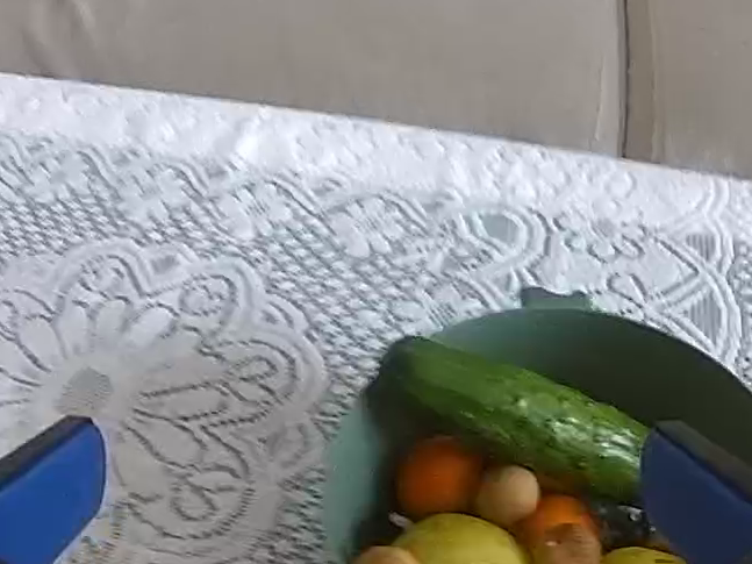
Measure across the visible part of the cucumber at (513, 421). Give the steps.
Physical size ≈ 3.7 cm
Edge pixels: (499, 455), (535, 373)
Size in pixels = √((535 − 499)² + (455 − 373)²) = 90 px
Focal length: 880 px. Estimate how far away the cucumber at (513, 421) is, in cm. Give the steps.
Distance from the camera = focal length × physical size / size in pixels = 880 × 3.7 / 90 = 36.2 cm
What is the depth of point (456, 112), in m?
0.700
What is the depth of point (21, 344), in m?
0.484
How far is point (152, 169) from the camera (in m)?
0.616
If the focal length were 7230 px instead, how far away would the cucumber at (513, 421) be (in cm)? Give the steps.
Distance from the camera = focal length × physical size / size in pixels = 7230 × 3.7 / 90 = 297.2 cm
